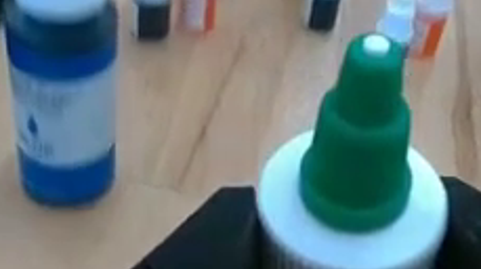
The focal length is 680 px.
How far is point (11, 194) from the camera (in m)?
0.25
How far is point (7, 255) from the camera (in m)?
0.23
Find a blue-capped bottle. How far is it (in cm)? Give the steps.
Pixel: (64, 68)
Opposite edges: (5, 35), (116, 35)
Size in pixels = 116 - 5 = 111 px
Physical size ≈ 3.3 cm
Distance from the camera = focal length · physical size / size in pixels = 680 · 3.3 / 111 = 20.2 cm
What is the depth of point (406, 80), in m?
0.35
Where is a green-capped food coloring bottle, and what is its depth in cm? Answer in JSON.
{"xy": [343, 257], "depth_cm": 8.7}
